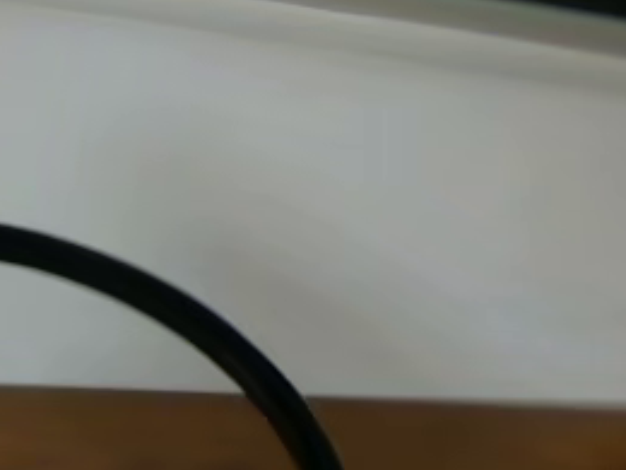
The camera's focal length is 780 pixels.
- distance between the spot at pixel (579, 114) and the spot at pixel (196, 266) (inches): 11.5
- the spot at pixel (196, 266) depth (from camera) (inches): 23.1
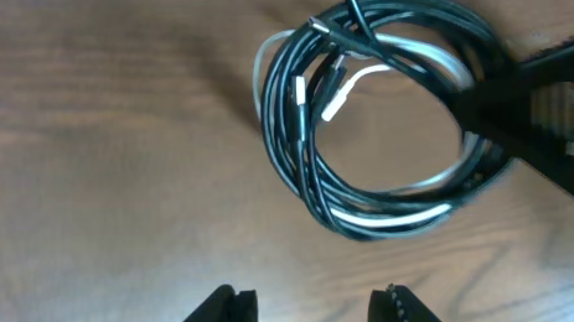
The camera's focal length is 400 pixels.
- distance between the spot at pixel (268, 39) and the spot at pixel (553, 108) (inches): 10.6
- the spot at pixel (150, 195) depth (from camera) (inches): 12.4
